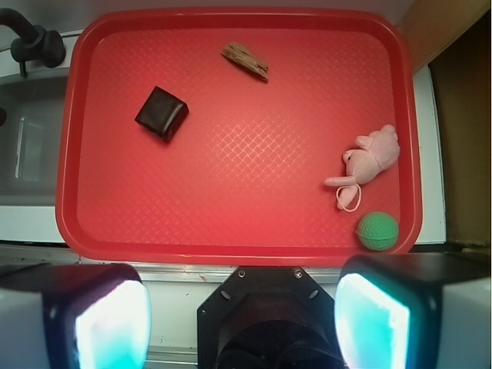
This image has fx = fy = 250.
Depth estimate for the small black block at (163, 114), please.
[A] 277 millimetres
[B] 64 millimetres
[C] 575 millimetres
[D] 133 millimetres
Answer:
[A]
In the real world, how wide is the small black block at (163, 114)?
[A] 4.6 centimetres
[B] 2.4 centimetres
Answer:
[A]
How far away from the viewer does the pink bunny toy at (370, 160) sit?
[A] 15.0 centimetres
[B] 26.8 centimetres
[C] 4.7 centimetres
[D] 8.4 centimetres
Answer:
[B]
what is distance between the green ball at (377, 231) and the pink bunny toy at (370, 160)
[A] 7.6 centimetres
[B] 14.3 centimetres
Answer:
[A]
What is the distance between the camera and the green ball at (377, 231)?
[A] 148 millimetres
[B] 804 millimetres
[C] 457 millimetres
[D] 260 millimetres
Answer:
[D]
